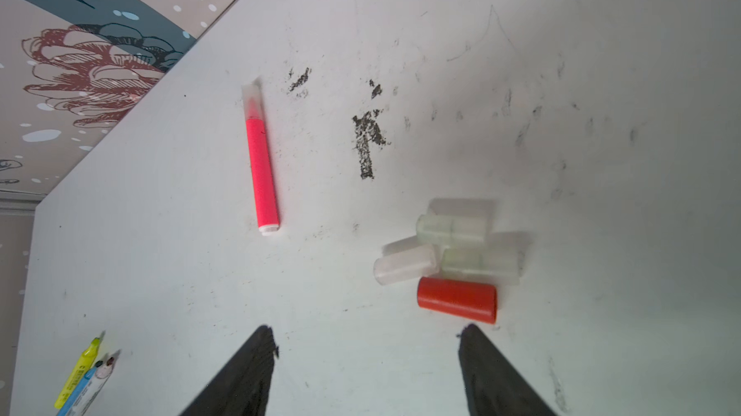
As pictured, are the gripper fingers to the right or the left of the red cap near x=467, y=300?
Left.
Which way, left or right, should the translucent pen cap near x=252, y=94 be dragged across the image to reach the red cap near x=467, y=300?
Right.
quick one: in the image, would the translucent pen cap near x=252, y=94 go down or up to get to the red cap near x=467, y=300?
Down.
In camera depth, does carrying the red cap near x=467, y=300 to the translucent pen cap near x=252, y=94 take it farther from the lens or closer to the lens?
Farther.
